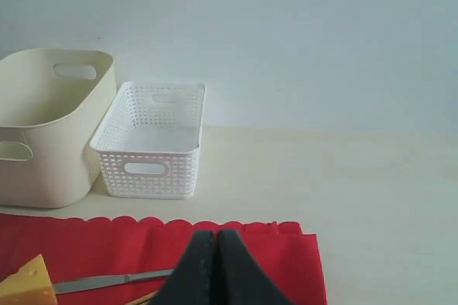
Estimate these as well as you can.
The sideways correction needed to align the end effector with the knife at (112, 281) is 0.111 m left.
